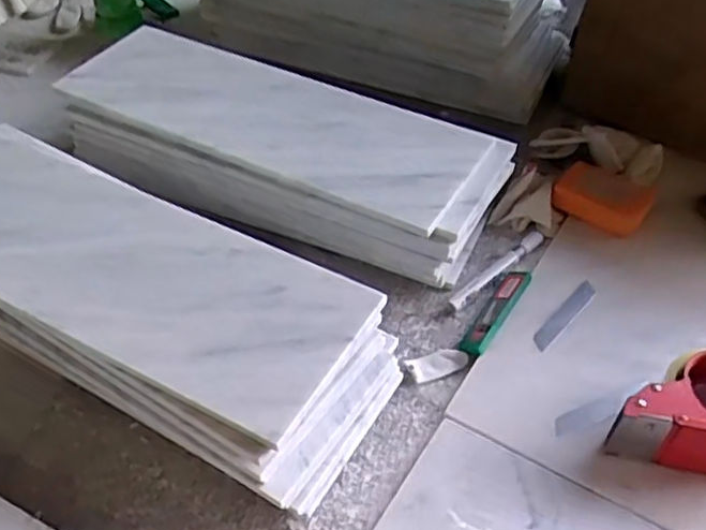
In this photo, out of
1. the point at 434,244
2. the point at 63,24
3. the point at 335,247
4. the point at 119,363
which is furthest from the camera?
the point at 63,24

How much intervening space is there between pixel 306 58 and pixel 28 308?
0.603 meters

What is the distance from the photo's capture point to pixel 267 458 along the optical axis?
49.2 cm

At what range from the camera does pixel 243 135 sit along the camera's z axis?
2.428 ft

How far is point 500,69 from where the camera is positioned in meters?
0.871

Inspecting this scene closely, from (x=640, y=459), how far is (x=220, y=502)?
338 mm

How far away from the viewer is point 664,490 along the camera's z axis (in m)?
0.588

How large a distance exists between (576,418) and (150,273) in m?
0.376

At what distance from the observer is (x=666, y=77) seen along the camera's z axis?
31.79 inches

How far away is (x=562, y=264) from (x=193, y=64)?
0.474 metres

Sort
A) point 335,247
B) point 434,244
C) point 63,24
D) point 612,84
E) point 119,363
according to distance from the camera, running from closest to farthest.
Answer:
point 119,363 < point 434,244 < point 335,247 < point 612,84 < point 63,24

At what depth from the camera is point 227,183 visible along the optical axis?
0.773 metres

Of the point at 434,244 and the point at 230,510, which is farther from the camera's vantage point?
the point at 434,244

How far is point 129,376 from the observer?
21.29 inches

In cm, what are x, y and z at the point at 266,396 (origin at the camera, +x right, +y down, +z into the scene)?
(-6.1, 9.2, 51.3)

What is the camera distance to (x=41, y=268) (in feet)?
1.965

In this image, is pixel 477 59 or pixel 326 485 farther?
pixel 477 59

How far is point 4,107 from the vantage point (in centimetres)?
103.0

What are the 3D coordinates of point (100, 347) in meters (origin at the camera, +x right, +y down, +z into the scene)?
(-0.189, 0.061, 0.546)

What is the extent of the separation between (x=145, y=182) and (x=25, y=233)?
0.234 m

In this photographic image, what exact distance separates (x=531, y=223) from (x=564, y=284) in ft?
0.291

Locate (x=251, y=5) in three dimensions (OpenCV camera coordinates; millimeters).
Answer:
(-140, -357, 1009)

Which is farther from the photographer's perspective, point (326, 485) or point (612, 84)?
point (612, 84)
